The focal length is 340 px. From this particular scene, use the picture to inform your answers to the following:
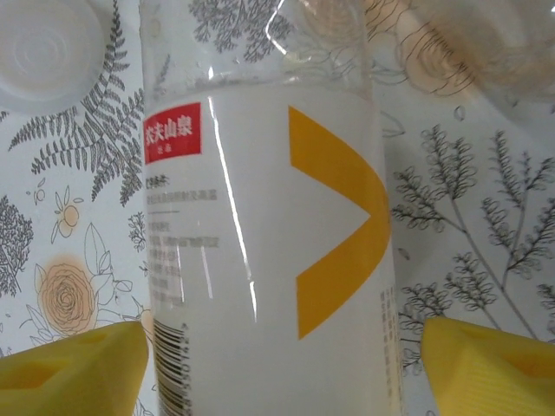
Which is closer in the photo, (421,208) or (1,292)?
(421,208)

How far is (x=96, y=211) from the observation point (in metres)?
0.17

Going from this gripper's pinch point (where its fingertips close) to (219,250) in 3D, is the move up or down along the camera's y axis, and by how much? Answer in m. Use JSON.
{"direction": "up", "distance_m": 0.027}

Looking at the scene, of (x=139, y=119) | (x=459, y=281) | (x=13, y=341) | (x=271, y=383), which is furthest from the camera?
(x=13, y=341)

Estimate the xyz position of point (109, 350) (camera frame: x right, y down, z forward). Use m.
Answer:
(-0.038, 0.032, 0.075)

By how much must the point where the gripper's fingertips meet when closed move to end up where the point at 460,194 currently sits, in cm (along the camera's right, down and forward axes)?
(5.9, -4.0, 1.9)

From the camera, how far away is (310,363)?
0.06 meters

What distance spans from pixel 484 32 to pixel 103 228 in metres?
0.18

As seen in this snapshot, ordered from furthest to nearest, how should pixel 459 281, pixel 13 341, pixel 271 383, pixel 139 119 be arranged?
pixel 13 341, pixel 139 119, pixel 459 281, pixel 271 383

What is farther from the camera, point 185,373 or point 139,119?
point 139,119

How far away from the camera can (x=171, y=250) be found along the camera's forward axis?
0.231 ft

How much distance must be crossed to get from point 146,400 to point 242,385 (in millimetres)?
124

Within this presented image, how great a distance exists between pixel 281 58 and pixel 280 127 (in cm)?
8.2

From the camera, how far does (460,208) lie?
0.11 meters

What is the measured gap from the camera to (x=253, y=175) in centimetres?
6.4

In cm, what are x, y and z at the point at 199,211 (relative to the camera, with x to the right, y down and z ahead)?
(-1.6, 0.1, 6.7)

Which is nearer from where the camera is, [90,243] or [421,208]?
[421,208]

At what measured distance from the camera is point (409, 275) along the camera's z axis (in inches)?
4.67

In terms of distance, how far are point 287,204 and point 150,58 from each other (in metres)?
0.13

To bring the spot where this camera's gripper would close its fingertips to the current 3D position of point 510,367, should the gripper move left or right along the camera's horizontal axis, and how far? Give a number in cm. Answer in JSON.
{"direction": "right", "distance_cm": 4.3}

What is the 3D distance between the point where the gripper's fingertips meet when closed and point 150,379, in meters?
0.10

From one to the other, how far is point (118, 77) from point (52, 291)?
11.7 centimetres

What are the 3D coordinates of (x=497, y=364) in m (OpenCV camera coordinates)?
(0.042, 0.030, 0.065)

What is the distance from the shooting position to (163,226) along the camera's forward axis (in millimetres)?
72

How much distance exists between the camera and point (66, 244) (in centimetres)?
17.4

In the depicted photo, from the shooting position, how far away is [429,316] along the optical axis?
117mm

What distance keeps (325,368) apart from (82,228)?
0.15m
